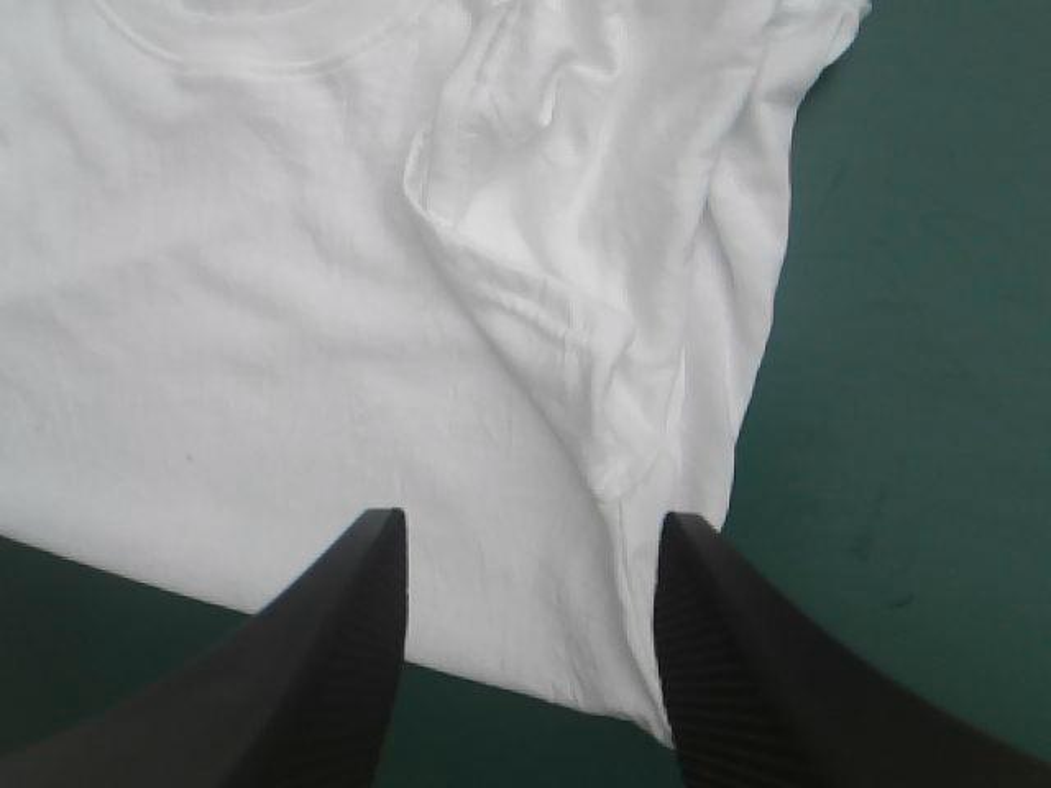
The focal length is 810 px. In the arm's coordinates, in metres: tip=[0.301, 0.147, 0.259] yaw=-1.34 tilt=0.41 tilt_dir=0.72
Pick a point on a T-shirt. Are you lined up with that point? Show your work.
T-shirt: pixel (436, 258)
Spot straight below the gripper: (620, 448)
Gap right in the image ≈ -0.069 m
Gap up in the image ≈ 0.066 m
Image right, in the arm's axes = (cos(yaw), sin(yaw)) = (cos(-1.34), sin(-1.34)) = (0.229, -0.973)
Image up, in the arm's axes = (-sin(yaw), cos(yaw)) = (0.973, 0.229)
Move = gap right · image right + gap up · image up = -0.069 · (0.229, -0.973) + 0.066 · (0.973, 0.229) = (0.048, 0.082) m
New position = tip + move = (0.301, 0.147) + (0.048, 0.082) = (0.349, 0.229) m
Distance to move = √(0.048² + 0.082²) = 0.095 m
Lined up (within 0.02 m)? 0.095 ≥ 0.02, so no
